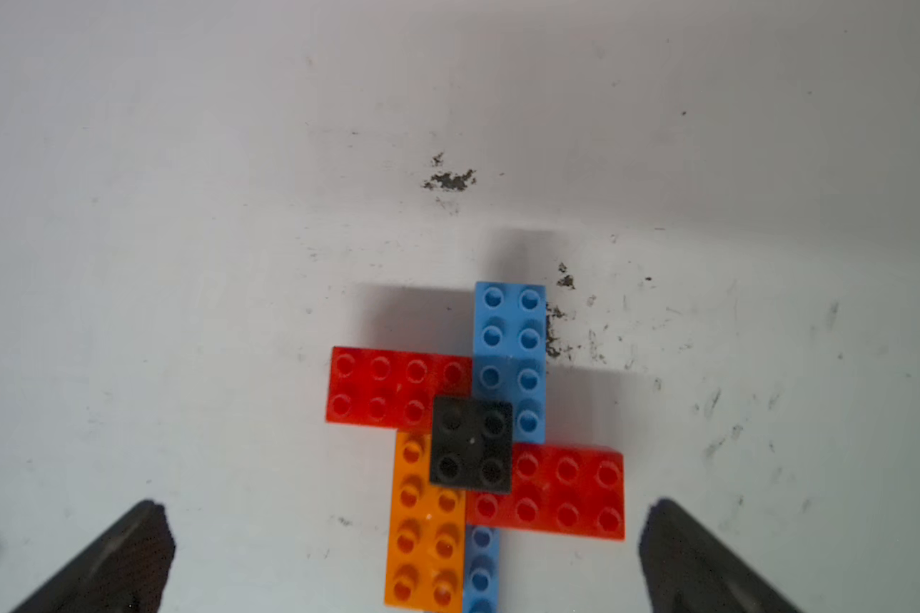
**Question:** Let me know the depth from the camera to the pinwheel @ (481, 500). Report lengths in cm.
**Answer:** 19.7 cm

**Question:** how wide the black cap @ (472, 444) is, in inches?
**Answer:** 1.2 in

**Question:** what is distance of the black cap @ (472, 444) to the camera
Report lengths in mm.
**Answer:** 186 mm

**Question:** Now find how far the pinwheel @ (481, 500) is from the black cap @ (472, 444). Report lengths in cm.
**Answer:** 2.8 cm

